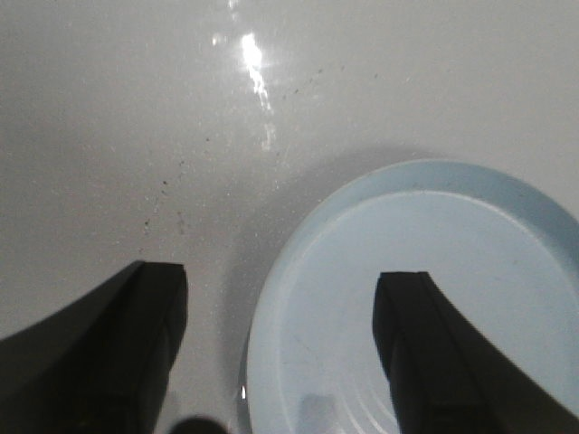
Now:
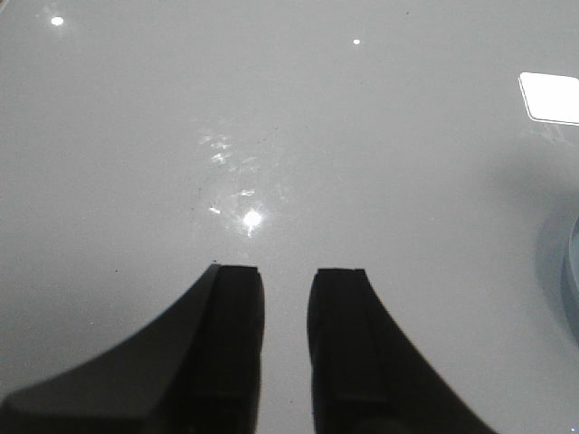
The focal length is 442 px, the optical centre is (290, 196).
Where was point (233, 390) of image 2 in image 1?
on the gripper
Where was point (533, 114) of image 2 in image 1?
out of view
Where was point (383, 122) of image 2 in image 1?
[507, 74]
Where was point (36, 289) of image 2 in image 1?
out of view
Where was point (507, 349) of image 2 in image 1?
out of view
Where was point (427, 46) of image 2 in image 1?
out of view
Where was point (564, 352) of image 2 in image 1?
out of view
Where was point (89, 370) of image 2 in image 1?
on the gripper
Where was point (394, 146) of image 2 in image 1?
[519, 129]
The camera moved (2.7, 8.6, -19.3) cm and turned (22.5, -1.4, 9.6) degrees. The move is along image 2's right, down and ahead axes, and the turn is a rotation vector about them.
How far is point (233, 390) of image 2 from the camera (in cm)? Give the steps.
Same point in image 1: it moves with the camera, so can't triangulate
Depth by eye: about 7.3 cm
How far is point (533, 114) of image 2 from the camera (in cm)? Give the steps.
Same point in image 1: out of view, so can't triangulate
Depth by eye: about 46.4 cm
